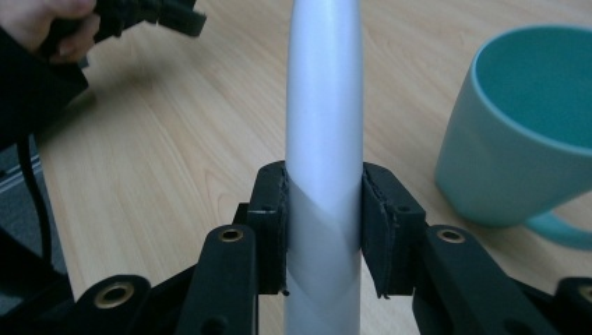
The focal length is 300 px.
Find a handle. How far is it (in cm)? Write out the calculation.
Pixel: (570, 236)
Edge pixels: (555, 242), (565, 222)
Size in pixels = sqrt((565 - 555)**2 + (242 - 222)**2) = 22 px
Real size ~ 1.3 cm
Depth = focal length * real size / size in pixels = 300 * 1.3 / 22 = 17.7 cm
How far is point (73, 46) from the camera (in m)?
0.274
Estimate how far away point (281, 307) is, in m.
0.197
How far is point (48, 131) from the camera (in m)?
0.312
